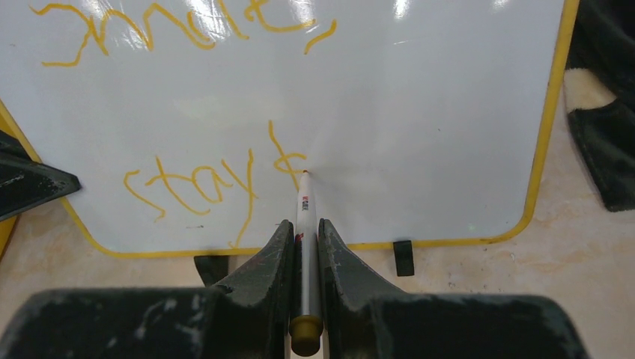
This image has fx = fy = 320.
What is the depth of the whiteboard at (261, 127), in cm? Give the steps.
Physical span ~ 34.7 cm
Endpoints: (16, 127), (544, 127)
Span in the image = 544 - 16 = 528 px
Distance from the camera = focal length * physical span / span in the image = 320 * 34.7 / 528 = 21.0 cm
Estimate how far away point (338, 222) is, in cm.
23.6
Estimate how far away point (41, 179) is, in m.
0.240
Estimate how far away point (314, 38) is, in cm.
17.5
